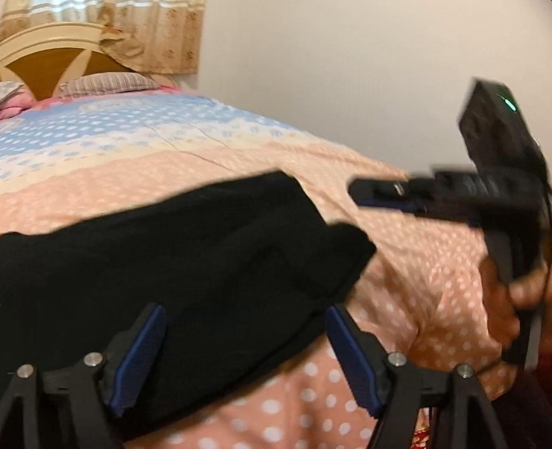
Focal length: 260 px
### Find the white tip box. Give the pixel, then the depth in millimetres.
Not visible.

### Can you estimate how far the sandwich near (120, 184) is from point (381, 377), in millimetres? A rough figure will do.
Not in frame.

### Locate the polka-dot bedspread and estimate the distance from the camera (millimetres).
(400, 288), 251 mm

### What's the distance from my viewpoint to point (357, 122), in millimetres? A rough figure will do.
1328

